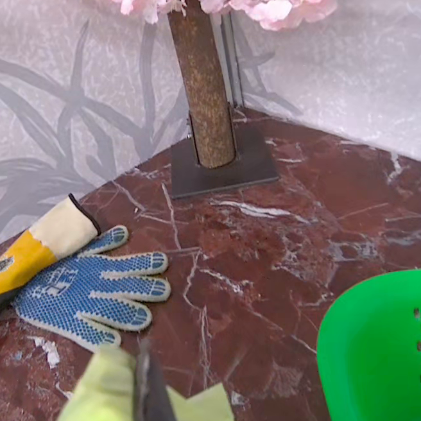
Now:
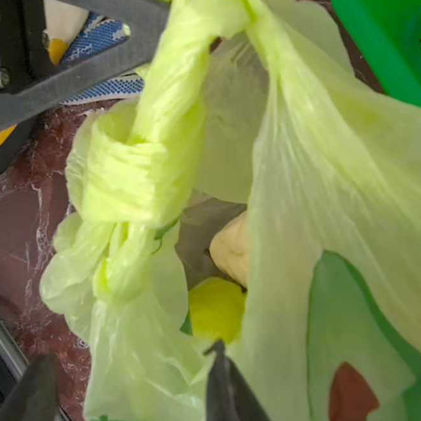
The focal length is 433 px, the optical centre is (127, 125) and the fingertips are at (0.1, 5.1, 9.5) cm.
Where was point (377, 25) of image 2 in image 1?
[360, 418]
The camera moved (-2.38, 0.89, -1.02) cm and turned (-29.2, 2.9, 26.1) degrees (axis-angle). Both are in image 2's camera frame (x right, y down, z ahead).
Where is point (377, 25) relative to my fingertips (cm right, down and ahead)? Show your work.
Same point in image 1: (360, 418)
Lens distortion: small, but non-square pixels can throw off triangulation
Depth by eye ~ 26.8 cm
Right of the camera ~ 15.6 cm
Down from the camera ~ -5.8 cm
From the fingertips = (right, down, depth) - fingertips = (15.6, -5.8, 26.8) - (0.1, 5.1, 9.5) = (15.5, -10.9, 17.3) cm
If I closed now, would that point be between the fingertips? no
